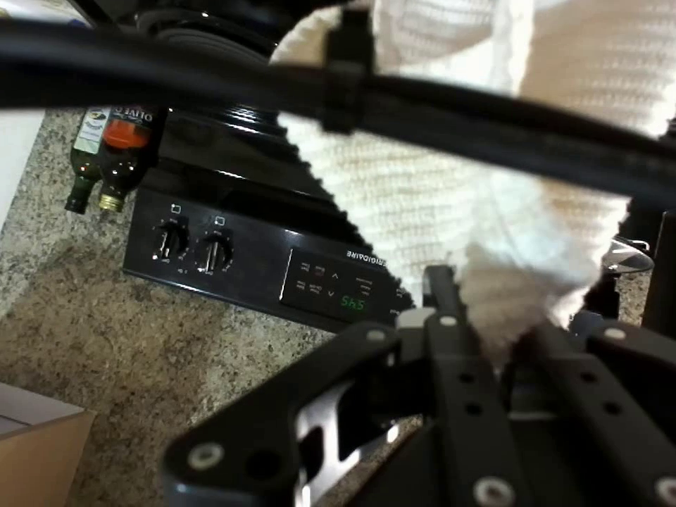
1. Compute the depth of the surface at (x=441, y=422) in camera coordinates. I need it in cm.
8.6 centimetres
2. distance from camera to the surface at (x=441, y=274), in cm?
14.8 centimetres
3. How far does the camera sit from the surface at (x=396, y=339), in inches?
4.8 inches
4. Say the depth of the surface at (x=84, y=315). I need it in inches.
35.4 inches
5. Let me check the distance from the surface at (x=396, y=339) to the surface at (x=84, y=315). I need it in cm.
89.5 centimetres
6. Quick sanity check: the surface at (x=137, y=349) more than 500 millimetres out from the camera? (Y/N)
Y
